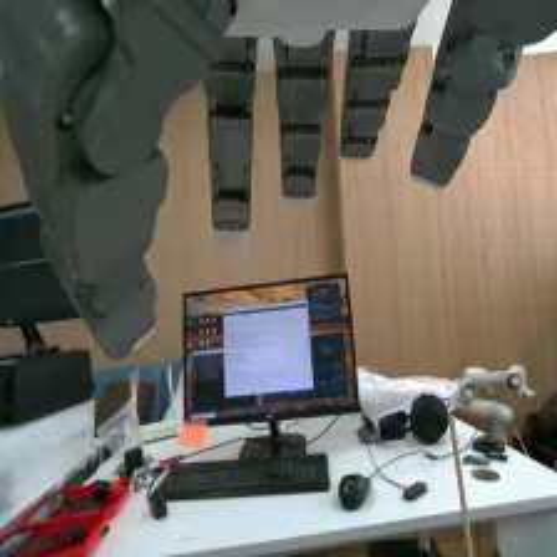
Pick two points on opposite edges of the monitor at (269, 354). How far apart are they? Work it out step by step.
Actual size: about 51.4 cm
Edge pixels: (185, 362), (350, 347)
Size in pixels = sqrt((350 - 185)^2 + (362 - 347)^2) = 166 px
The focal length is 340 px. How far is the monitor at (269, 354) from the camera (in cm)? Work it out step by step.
Distance = focal length * actual size / size in pixels = 340 * 51.4 / 166 = 105.3 cm
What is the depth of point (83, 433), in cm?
115.5
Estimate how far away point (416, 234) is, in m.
2.65
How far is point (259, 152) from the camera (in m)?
2.87
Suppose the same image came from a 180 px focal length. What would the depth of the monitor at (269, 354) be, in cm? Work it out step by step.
Distance = focal length * actual size / size in pixels = 180 * 51.4 / 166 = 55.7 cm
